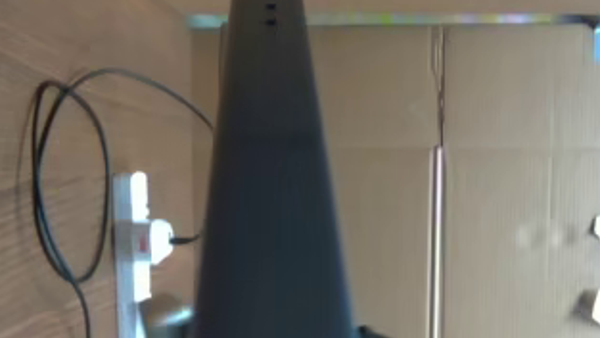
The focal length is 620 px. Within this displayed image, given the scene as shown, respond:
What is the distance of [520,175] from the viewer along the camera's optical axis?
1103 mm

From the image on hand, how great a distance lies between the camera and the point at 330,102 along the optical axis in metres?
1.123

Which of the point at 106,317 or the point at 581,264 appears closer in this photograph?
the point at 106,317

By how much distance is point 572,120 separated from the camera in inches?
43.14

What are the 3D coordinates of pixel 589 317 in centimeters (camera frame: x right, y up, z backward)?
(50.8, -26.2, -110.1)

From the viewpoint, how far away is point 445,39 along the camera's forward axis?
43.57 inches

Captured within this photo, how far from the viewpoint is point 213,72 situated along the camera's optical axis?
1135mm

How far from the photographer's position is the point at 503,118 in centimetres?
110.3

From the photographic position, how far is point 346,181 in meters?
1.123

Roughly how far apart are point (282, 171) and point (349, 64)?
1.059 m

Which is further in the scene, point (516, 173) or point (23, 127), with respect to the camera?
point (516, 173)

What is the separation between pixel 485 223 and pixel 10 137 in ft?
2.751

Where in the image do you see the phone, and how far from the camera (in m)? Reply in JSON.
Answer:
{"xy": [273, 235], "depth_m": 0.072}

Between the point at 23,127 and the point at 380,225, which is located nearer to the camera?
the point at 23,127

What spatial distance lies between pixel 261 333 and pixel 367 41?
1.089 metres

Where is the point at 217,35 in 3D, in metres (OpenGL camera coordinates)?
(-0.150, 0.240, -1.135)

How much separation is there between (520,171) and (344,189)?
30.8 centimetres

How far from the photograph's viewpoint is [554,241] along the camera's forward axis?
3.614ft
